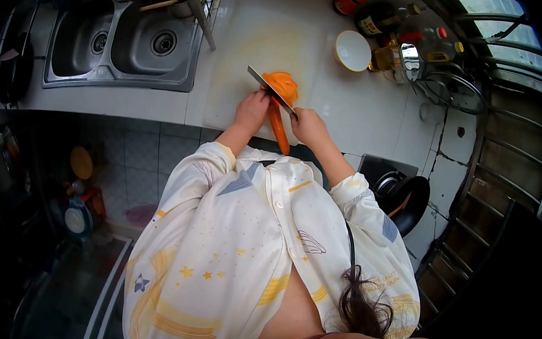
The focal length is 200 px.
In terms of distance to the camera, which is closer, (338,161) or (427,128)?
(338,161)

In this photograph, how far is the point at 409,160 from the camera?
75.1cm

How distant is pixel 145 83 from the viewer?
0.458m

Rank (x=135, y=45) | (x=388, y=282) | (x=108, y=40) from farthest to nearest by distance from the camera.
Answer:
(x=135, y=45) → (x=108, y=40) → (x=388, y=282)

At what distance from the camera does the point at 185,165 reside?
1.090 ft

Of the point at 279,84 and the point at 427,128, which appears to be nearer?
the point at 279,84

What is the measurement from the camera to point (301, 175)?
1.247 ft

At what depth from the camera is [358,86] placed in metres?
0.593

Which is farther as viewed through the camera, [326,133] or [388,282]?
[326,133]

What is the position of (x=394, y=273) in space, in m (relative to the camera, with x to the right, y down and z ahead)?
(0.173, 0.144, 0.209)

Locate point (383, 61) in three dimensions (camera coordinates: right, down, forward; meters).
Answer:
(0.377, -0.344, 0.504)

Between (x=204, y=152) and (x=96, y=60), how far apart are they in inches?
29.49

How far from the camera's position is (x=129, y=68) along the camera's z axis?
20.41 inches

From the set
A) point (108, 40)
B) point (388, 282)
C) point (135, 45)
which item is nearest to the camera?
point (388, 282)

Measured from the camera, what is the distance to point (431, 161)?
2.448 ft

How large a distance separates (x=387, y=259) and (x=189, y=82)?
2.006ft

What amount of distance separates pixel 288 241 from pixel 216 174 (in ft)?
0.570

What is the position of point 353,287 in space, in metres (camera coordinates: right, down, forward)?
(0.099, 0.138, 0.189)

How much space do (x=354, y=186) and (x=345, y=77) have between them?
39.4 centimetres

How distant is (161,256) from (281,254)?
0.466 ft

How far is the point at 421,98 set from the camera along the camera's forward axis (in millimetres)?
642

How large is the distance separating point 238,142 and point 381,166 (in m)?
0.619

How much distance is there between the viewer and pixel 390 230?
0.312 meters
